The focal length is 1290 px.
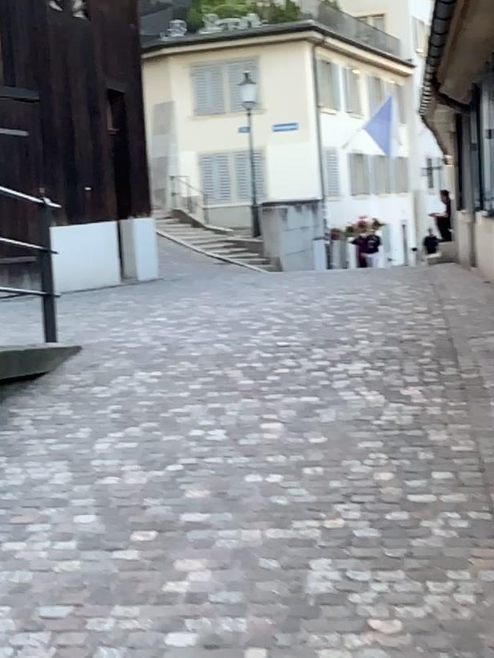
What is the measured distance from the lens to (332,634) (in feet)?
11.6

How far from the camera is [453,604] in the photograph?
3.69 meters

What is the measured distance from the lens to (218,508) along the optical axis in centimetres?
475

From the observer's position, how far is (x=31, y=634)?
11.9ft

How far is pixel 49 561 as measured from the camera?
13.8 feet

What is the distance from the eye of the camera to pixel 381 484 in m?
4.98
